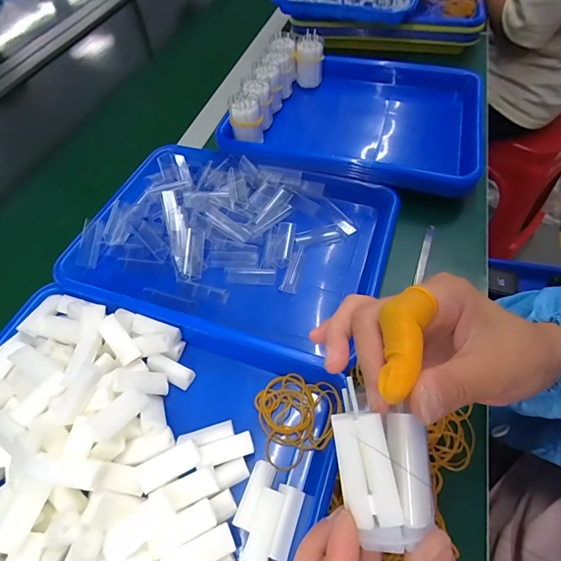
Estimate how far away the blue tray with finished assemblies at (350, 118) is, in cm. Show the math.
Endpoints: (216, 128), (485, 167)
Physical size ≈ 37.3 cm
Size in pixels = √((485 - 216)² + (167 - 128)²) = 272 px
Focal length ≈ 360 px
Distance from the camera = focal length × physical size / size in pixels = 360 × 37.3 / 272 = 49.4 cm
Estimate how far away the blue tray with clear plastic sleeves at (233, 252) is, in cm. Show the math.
Endpoints: (87, 224), (380, 287)
Physical size ≈ 34.4 cm
Size in pixels = √((380 - 87)² + (287 - 224)²) = 300 px
Distance from the camera = focal length × physical size / size in pixels = 360 × 34.4 / 300 = 41.3 cm
